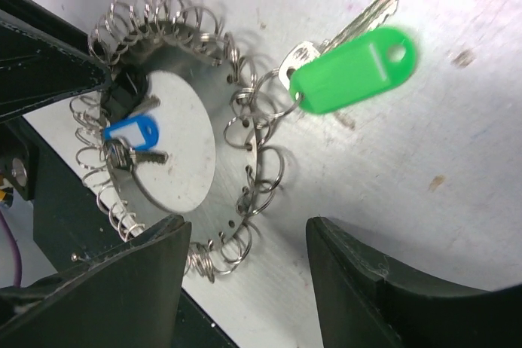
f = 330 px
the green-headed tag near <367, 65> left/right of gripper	Right.
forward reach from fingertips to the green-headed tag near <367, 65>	0.03 m.
